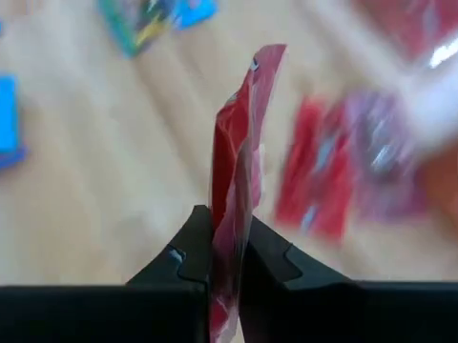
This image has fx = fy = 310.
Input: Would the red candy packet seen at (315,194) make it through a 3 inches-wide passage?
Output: yes
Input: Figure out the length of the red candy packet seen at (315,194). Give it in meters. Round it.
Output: ~0.11 meters
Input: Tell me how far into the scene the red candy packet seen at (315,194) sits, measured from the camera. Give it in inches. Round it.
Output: ~10 inches
